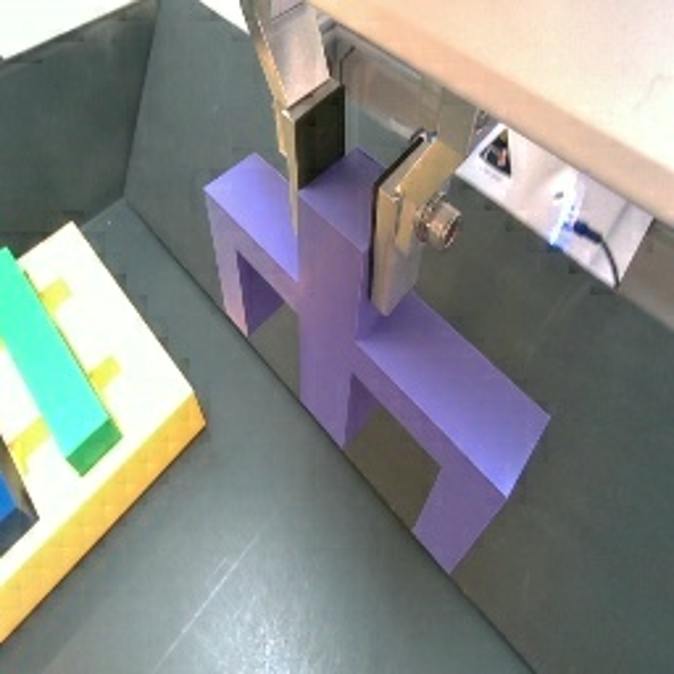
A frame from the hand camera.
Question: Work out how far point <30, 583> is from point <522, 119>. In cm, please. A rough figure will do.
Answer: Best guess: 40 centimetres.

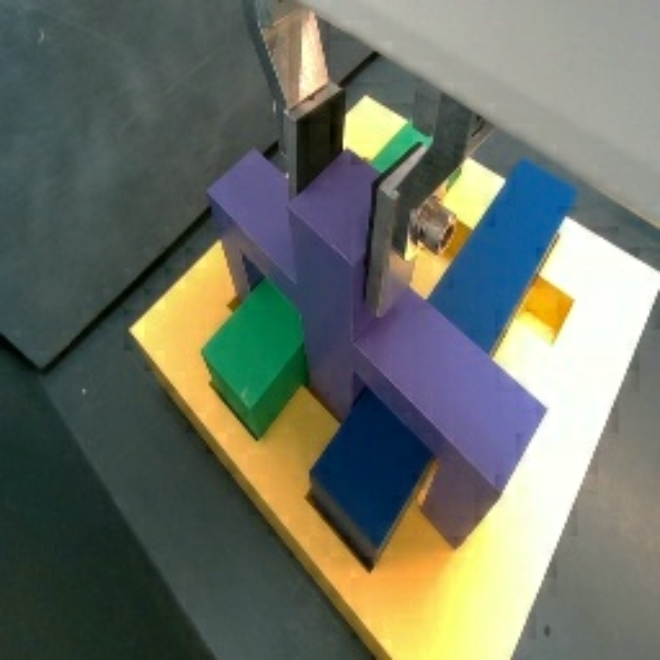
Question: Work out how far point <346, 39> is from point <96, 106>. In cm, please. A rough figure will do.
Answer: Best guess: 26 centimetres.

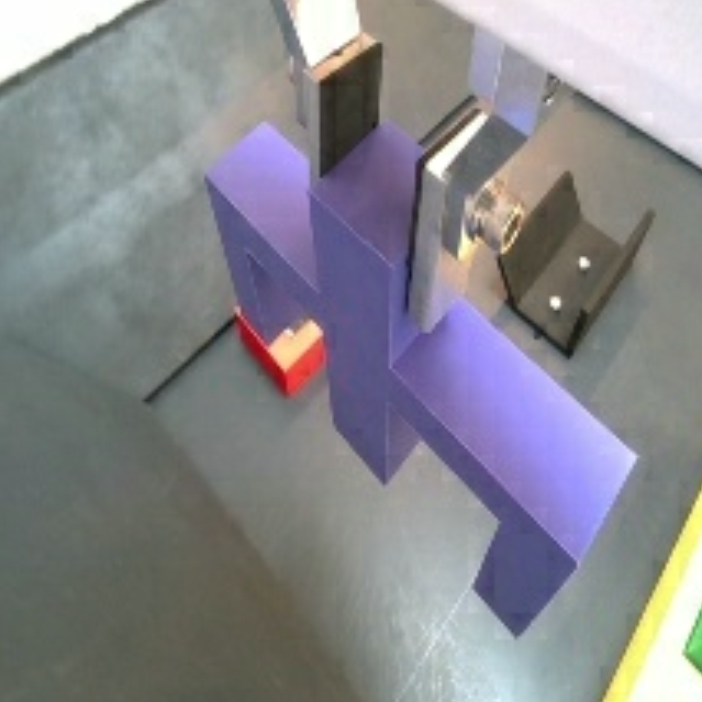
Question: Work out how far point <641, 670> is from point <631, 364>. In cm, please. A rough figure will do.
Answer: Best guess: 22 centimetres.

